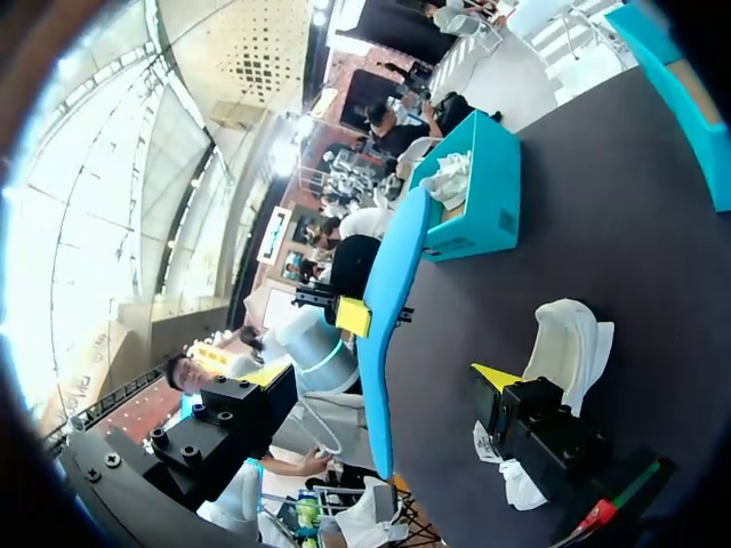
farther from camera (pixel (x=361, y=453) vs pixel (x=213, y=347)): Pixel (x=213, y=347)
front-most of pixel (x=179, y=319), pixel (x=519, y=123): Pixel (x=519, y=123)
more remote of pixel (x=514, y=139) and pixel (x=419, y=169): Pixel (x=419, y=169)
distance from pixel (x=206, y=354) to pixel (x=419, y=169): 5.4 meters
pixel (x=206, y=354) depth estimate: 4.0 meters
